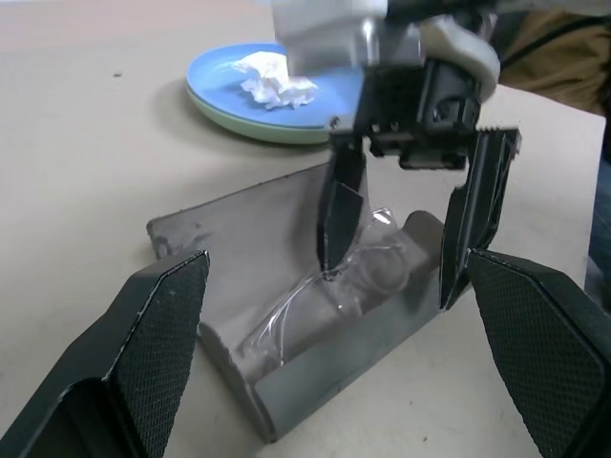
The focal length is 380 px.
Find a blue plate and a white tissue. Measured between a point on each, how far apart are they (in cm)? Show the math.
Blue plate: at (213, 80), depth ≈ 37.7 cm
White tissue: at (272, 88), depth ≈ 34.3 cm
Offset in the image plane ≈ 6.6 cm
Depth offset = 37.7 - 34.3 = 3.4 cm
Distance = √(offset in the image plane² + depth offset²) = √(6.6² + 3.4²) = 7.4 cm
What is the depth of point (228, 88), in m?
0.378
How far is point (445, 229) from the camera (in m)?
0.157
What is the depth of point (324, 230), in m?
0.186
